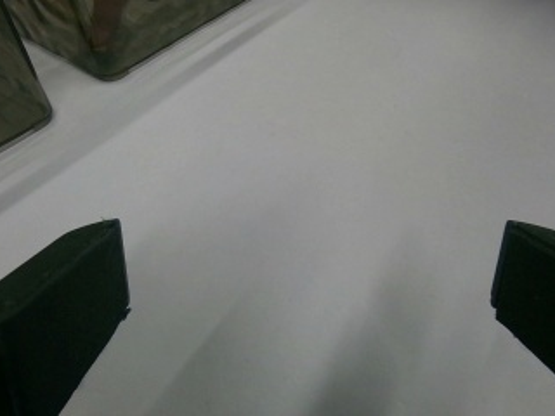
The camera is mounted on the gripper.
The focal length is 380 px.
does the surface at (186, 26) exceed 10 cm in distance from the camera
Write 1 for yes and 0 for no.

1

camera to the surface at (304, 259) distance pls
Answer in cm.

14.8 cm

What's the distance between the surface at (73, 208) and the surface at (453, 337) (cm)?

15.5 cm

